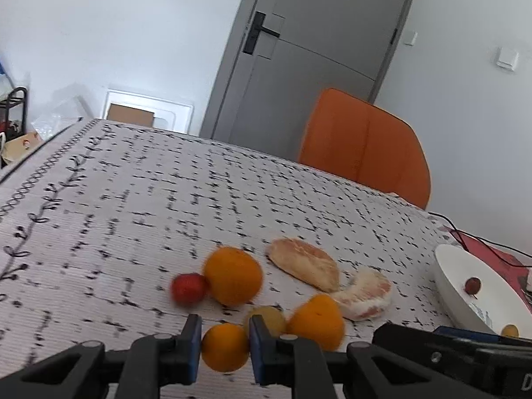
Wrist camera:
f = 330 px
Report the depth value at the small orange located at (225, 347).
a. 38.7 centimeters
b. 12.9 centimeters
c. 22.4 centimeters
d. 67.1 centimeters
b
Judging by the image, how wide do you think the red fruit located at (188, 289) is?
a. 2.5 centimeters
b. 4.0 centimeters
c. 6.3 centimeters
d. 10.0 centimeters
a
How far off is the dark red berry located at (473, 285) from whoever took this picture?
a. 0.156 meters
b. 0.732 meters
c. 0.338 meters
c
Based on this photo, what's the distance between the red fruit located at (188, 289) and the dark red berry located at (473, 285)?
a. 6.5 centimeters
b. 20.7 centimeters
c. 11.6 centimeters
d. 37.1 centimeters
d
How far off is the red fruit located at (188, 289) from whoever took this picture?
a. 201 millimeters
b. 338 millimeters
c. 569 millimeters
a
